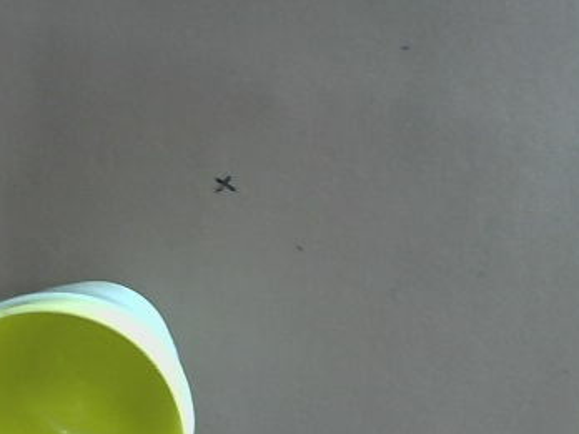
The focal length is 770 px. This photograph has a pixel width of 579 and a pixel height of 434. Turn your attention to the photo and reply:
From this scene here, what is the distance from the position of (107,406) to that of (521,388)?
0.520 ft

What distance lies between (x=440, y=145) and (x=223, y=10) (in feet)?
0.314

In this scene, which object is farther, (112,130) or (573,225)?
(573,225)

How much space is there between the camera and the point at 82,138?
0.924 feet

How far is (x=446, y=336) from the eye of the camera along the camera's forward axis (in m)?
0.301

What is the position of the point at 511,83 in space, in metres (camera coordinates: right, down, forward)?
(0.083, -0.050, 0.297)

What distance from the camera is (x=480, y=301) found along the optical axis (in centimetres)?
30.2

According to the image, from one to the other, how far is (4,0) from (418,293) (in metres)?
0.190

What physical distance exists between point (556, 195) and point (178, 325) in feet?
0.499

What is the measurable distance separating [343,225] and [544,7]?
111 mm

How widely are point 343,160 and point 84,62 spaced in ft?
0.340

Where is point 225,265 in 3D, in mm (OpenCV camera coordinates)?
(-24, 18, 291)

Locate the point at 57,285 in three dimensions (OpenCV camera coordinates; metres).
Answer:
(-0.087, 0.026, 0.285)

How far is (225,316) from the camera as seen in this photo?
0.958ft

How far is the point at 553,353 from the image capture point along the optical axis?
306mm

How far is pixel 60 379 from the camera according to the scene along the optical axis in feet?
0.917

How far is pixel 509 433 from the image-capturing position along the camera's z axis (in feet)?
1.006

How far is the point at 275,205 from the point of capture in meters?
0.291

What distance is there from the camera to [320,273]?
0.967 ft
